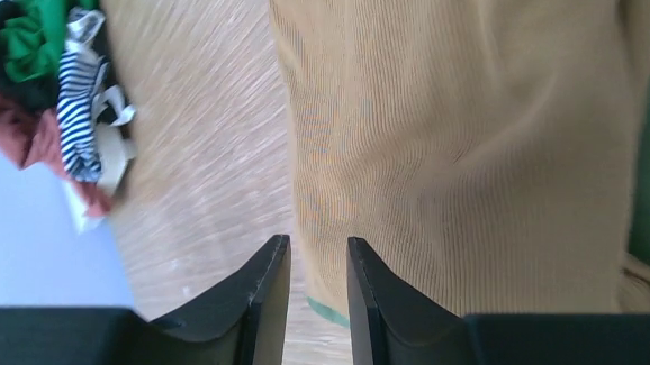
Is my end effector aligned on the ribbed cloth at (469, 64) inside 3 cm? Answer: No
From the camera, how far is the ribbed cloth at (469, 64)? Report lengths in cm. Roughly is fine. Answer: ~14 cm
